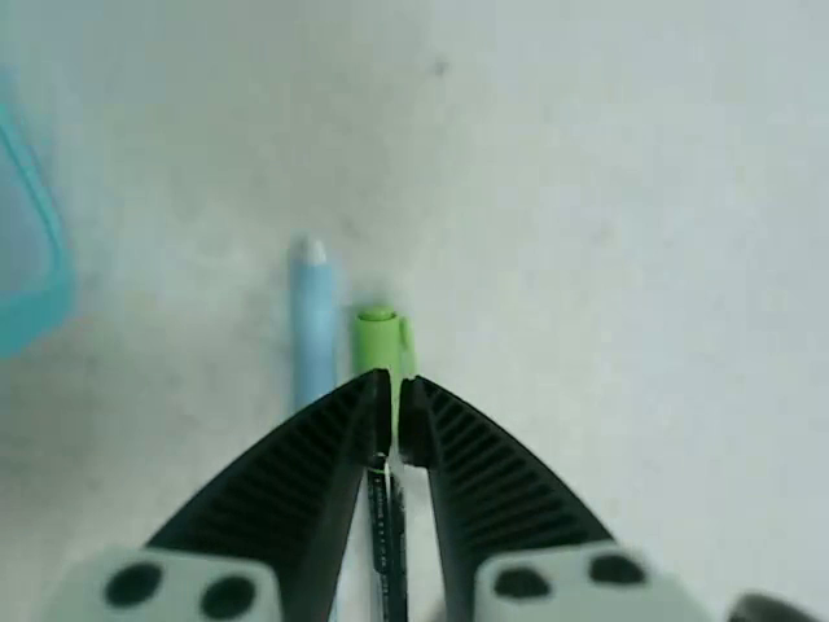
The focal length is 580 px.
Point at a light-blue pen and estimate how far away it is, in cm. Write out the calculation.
Pixel: (312, 331)
Edges: (291, 324), (335, 322)
Span in pixels = sqrt((335 - 291)^2 + (324 - 322)^2) = 44 px
Actual span: about 1.2 cm
Distance = focal length * actual span / span in pixels = 580 * 1.2 / 44 = 15.8 cm
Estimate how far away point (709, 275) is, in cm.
16.3
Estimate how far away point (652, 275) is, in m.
0.16
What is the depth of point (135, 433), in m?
0.16
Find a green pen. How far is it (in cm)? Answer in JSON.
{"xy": [377, 334], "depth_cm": 15.1}
